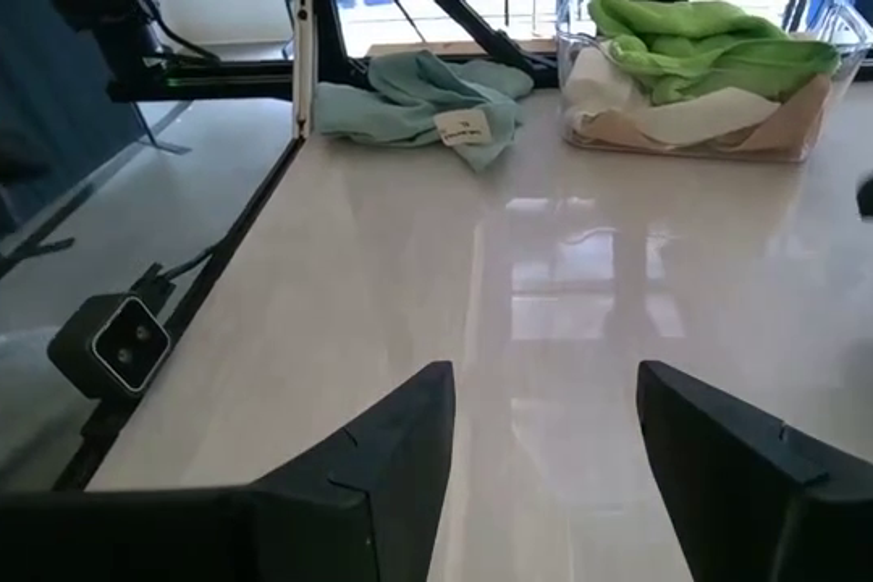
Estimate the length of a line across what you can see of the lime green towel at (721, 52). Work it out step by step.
Physical size: about 17.4 cm
Edges: (608, 52), (836, 52)
Size in the image = 836 - 608 = 228 px
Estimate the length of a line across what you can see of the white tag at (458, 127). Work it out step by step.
Physical size: about 4.7 cm
Edges: (438, 129), (488, 125)
Size in the image = sqrt((488 - 438)^2 + (129 - 125)^2) = 50 px
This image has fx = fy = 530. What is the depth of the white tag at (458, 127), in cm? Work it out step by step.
Distance = focal length * physical size / size in the image = 530 * 4.7 / 50 = 49.8 cm
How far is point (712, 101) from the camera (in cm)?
43.9
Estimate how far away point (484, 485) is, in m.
0.26
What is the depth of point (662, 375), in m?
0.10
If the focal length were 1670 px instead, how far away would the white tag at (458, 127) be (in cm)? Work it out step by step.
Distance = focal length * physical size / size in the image = 1670 * 4.7 / 50 = 157.0 cm
